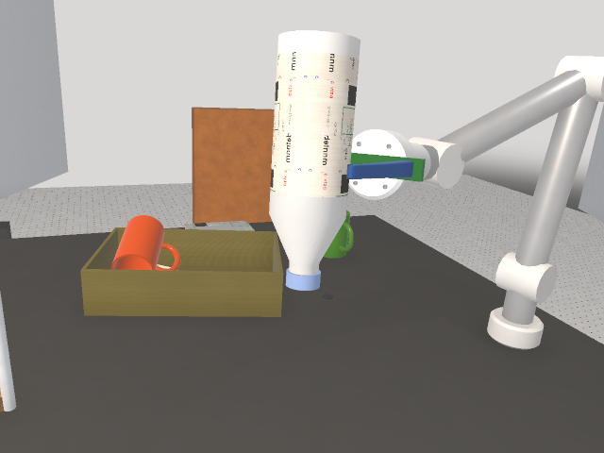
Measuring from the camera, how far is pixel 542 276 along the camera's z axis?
697 millimetres

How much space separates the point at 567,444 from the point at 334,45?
49.9cm

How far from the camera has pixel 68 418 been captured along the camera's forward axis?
54.0 cm

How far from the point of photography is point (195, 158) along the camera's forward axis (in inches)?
106.11

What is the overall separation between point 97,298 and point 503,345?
0.616 meters

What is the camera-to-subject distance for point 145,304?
75.7 cm

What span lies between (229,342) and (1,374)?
0.924ft

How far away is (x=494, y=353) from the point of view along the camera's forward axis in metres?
0.722

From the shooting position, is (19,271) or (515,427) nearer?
(515,427)

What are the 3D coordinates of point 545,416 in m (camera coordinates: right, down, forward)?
(0.293, 0.228, 0.594)

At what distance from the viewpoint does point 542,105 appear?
0.652 meters

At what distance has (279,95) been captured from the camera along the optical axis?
0.386 m

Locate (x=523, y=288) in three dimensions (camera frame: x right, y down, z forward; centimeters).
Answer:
(32.0, 8.9, 71.5)

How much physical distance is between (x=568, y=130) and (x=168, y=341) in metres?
0.627

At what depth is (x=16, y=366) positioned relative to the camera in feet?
2.042

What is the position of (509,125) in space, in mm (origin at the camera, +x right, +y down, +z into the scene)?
(271, -132, 648)

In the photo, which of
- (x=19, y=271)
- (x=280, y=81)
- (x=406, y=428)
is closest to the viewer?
(x=280, y=81)

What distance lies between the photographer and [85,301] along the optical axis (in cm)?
74.5

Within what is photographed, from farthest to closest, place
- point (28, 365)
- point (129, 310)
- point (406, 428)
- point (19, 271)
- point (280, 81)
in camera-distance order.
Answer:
point (19, 271)
point (129, 310)
point (28, 365)
point (406, 428)
point (280, 81)

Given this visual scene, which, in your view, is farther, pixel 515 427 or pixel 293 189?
pixel 515 427

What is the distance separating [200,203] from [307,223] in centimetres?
246.7

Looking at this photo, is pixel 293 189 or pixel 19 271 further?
pixel 19 271

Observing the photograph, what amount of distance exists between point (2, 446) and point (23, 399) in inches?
2.93
